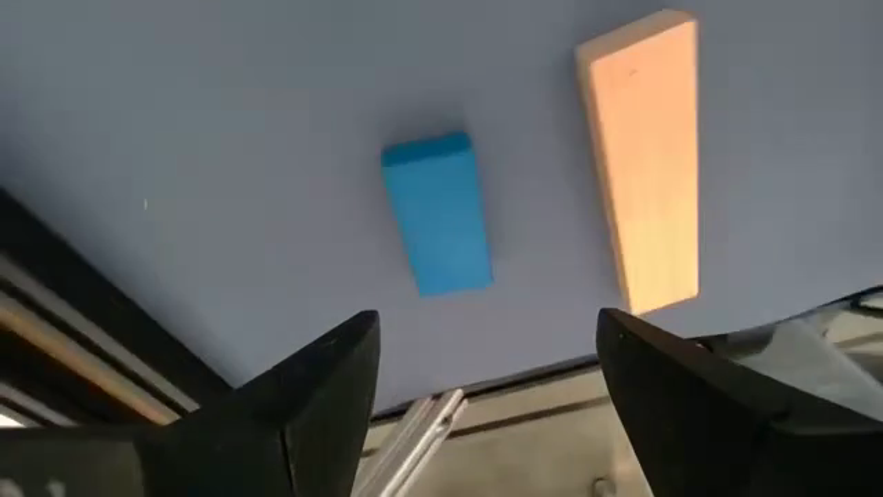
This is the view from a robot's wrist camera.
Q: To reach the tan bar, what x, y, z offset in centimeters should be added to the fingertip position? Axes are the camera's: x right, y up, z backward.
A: (5.4, 4.9, -3.1)
